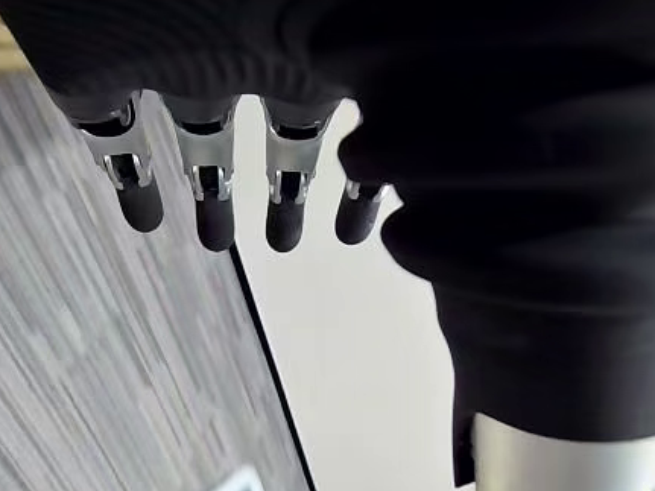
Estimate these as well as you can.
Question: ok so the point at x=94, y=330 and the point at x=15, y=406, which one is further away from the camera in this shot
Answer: point at x=94, y=330

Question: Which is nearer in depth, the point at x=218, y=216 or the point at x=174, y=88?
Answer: point at x=174, y=88

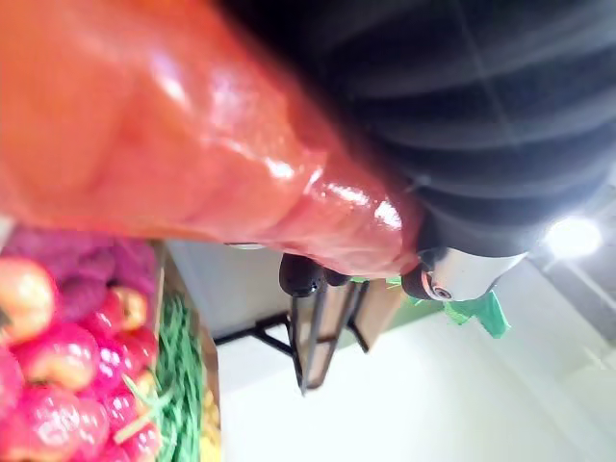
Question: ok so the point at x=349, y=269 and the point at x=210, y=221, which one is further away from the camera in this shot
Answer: point at x=349, y=269

